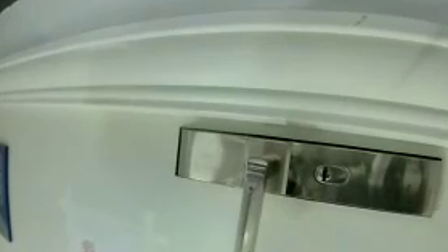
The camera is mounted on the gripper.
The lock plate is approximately 6.7 cm in width.
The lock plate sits 26.8 cm from the camera.
